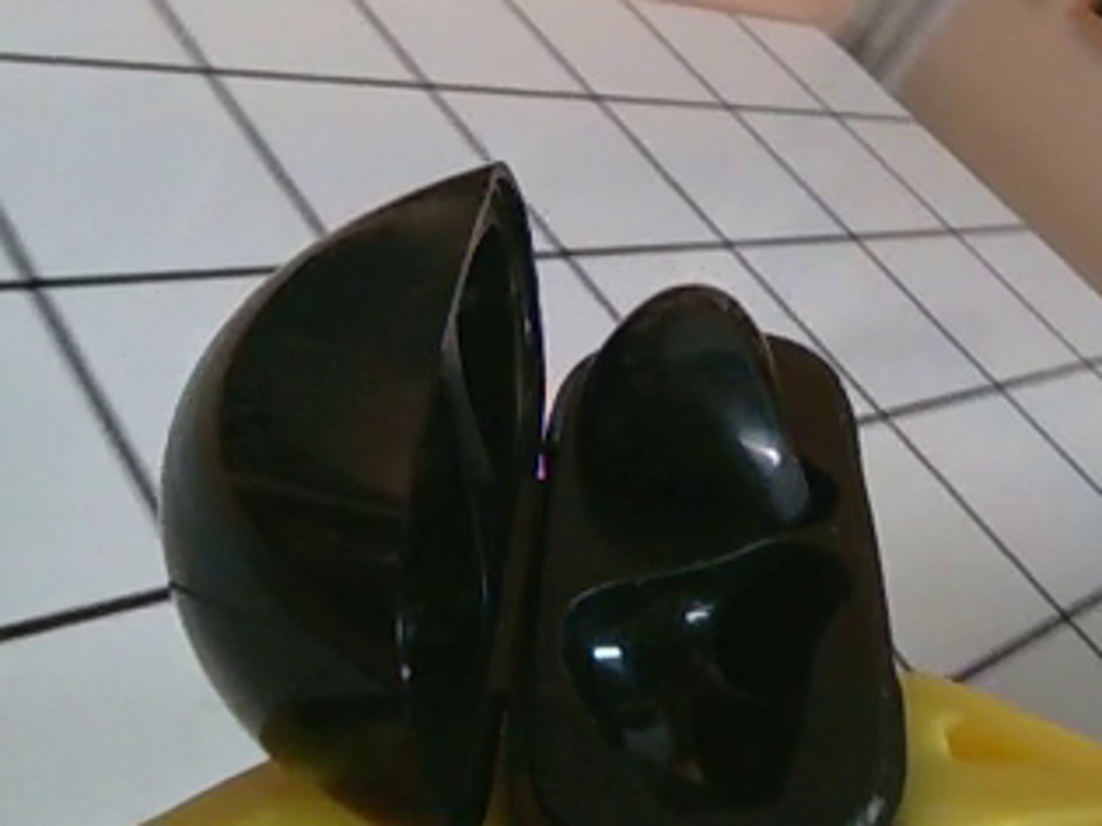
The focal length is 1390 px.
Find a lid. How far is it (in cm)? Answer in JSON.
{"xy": [348, 481], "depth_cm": 6.5}
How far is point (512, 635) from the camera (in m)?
0.073
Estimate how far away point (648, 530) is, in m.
0.077
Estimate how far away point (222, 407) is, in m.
0.069
